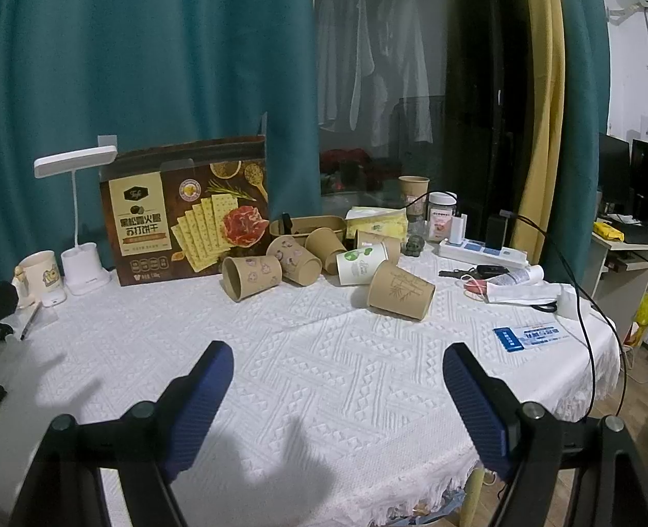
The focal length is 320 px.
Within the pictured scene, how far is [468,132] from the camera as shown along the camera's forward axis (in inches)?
44.11

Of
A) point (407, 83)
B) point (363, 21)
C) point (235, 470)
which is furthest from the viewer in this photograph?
point (407, 83)

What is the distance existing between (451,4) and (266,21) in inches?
40.93

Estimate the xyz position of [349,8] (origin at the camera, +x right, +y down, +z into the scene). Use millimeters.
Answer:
(94, -1073, 1009)

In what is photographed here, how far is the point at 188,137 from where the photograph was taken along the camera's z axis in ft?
2.011

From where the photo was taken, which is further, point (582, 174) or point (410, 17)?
point (410, 17)

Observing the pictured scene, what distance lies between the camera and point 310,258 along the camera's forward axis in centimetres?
54.9

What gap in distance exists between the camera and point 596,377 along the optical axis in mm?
329

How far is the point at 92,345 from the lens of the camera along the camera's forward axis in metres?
0.386

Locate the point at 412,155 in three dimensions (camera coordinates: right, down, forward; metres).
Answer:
(0.415, -0.513, 1.399)

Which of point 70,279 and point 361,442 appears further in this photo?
point 70,279

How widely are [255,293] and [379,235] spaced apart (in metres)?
0.264

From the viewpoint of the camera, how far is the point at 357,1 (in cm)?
101.4

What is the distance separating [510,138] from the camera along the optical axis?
38.11 inches

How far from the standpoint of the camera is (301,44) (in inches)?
20.86

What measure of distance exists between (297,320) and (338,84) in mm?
1054

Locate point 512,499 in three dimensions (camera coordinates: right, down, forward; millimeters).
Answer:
(38, 49, 42)

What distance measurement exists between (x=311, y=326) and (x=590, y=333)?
17.60 inches

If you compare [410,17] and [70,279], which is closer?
[70,279]

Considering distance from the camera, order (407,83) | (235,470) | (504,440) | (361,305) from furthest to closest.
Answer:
(407,83) > (361,305) > (235,470) > (504,440)

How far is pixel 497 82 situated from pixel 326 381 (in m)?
1.170

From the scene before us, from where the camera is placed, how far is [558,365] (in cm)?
32.1

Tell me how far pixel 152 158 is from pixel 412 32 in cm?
136.5
